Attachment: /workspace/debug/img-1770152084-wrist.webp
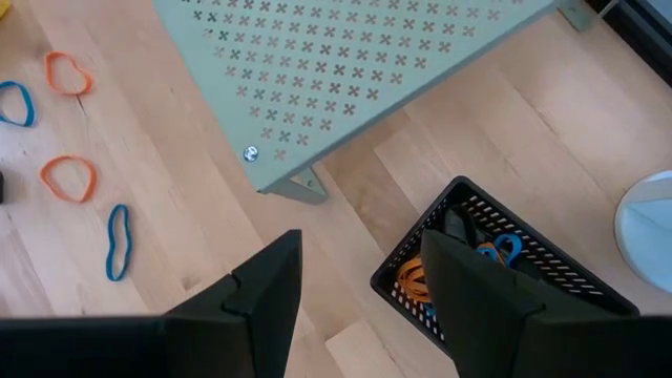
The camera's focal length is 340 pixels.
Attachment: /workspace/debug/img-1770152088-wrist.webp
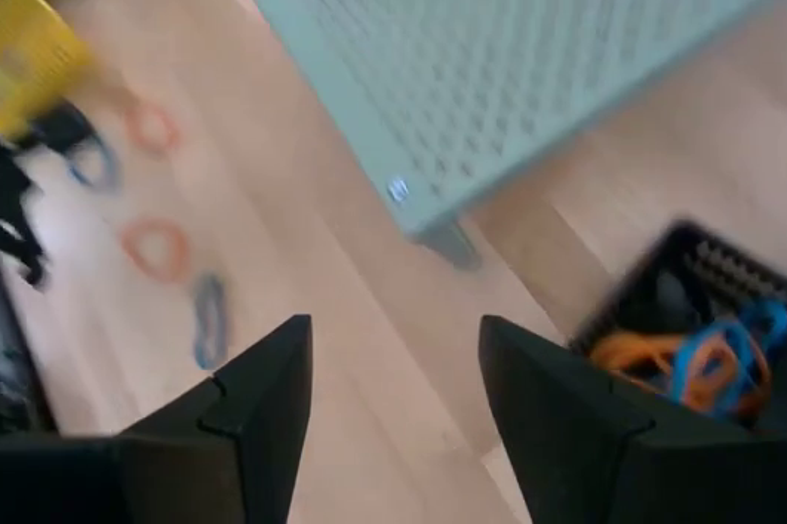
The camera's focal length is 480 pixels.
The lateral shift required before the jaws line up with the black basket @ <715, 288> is 20.1 centimeters to the right.
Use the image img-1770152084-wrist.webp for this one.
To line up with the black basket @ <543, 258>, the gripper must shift right.
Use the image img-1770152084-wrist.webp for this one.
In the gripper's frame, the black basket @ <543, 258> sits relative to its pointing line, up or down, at 9.2 centimeters down.
